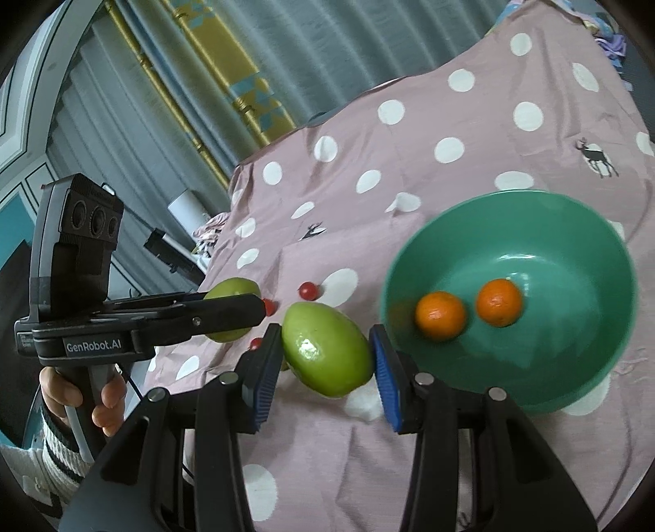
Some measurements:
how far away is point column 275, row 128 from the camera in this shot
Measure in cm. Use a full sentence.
In camera coordinates, point column 275, row 128 has a depth of 98.7 cm.
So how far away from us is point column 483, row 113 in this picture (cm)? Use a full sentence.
The range from the camera to point column 483, row 113 is 37.9 cm.
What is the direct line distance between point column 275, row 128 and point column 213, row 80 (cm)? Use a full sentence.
Point column 213, row 80 lies at a distance from point column 275, row 128 of about 43.2 cm.
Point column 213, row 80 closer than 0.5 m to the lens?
Nope
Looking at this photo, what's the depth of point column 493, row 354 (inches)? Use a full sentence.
Looking through the camera, point column 493, row 354 is about 6.7 in away.
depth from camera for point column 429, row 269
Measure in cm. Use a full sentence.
Point column 429, row 269 is at a depth of 23.2 cm.
